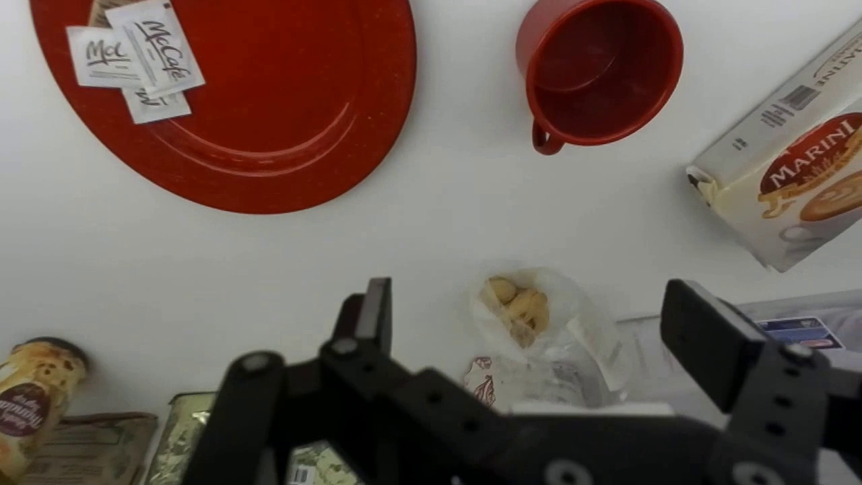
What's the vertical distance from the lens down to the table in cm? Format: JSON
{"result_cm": 38.0}
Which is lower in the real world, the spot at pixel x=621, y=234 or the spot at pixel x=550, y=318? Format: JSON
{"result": "spot at pixel x=621, y=234"}
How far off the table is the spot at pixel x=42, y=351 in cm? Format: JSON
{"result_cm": 1.9}
